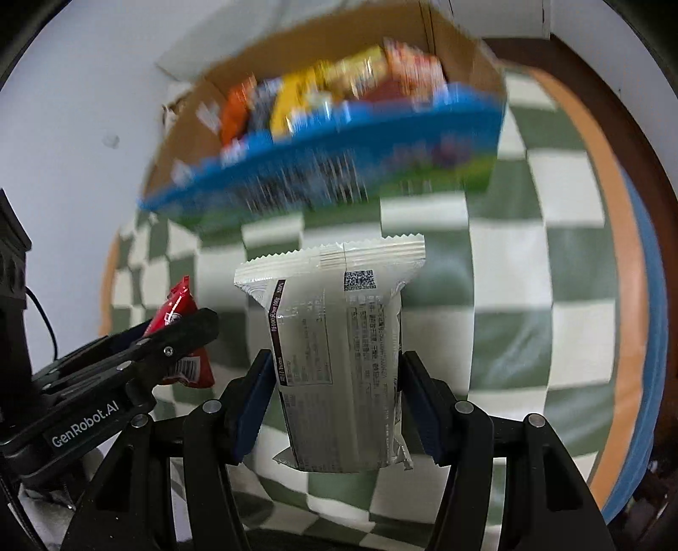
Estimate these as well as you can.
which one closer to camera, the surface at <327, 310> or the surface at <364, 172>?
The surface at <327, 310>.
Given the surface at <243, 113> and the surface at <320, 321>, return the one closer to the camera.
The surface at <320, 321>.
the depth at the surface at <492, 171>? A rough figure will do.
22 centimeters.
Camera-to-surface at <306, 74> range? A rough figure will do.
29 centimeters.
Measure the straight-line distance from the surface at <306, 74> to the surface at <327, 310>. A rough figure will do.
38 centimeters.
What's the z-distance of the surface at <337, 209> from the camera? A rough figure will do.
27 centimeters.
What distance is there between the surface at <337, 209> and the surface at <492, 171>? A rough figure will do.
17 centimeters.
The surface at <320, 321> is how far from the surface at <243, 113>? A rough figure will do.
36 centimeters.
